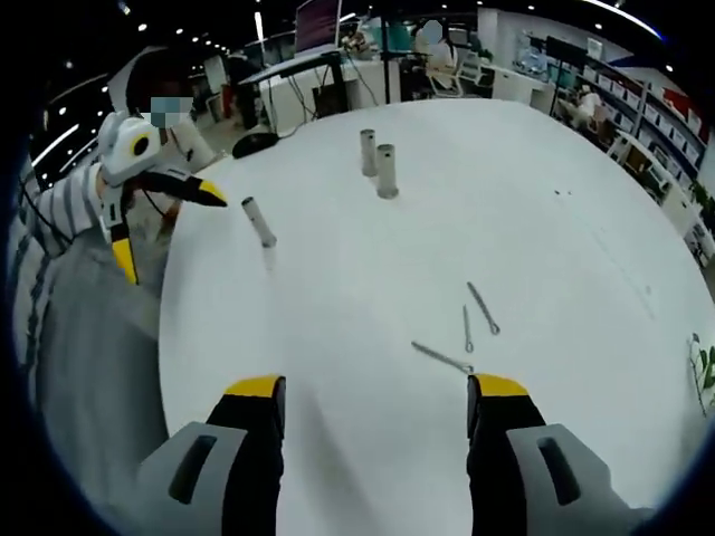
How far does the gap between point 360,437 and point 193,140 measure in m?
0.91

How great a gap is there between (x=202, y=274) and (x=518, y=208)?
1.330 feet

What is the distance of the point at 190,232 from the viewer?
0.951 feet

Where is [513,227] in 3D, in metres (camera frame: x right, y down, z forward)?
(0.169, -0.054, 0.236)

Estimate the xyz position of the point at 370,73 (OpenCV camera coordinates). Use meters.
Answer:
(0.013, -1.619, 1.400)

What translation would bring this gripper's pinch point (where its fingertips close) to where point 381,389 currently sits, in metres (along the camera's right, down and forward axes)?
(0.005, 0.022, 0.033)

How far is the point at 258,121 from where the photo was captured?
2.89 m

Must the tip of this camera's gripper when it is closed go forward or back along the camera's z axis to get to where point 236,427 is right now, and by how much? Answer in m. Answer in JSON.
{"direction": "back", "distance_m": 0.066}

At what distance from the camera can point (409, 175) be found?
30.2cm

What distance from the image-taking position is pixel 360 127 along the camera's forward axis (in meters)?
0.42

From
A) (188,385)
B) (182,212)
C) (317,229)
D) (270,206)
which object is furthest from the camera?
(182,212)

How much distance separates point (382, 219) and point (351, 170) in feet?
0.40

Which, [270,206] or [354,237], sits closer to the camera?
[354,237]

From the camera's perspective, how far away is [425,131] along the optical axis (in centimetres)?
39.6

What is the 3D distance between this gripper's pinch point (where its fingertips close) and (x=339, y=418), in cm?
5.4

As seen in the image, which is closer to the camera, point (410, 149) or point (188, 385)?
point (188, 385)

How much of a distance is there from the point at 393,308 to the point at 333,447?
0.397 feet

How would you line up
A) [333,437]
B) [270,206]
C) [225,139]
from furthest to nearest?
[225,139] → [270,206] → [333,437]

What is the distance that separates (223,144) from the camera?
8.106 ft

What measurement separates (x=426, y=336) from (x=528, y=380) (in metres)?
0.10

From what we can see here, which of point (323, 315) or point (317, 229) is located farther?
point (317, 229)

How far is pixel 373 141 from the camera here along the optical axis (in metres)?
0.27

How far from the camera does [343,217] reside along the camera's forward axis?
0.26 m

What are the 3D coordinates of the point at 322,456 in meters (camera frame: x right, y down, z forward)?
(-0.033, 0.131, 0.131)

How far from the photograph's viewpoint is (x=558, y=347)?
0.15m

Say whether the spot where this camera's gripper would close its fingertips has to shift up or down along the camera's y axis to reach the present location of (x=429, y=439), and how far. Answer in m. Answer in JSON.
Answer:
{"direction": "down", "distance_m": 0.054}

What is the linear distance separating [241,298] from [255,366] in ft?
0.24
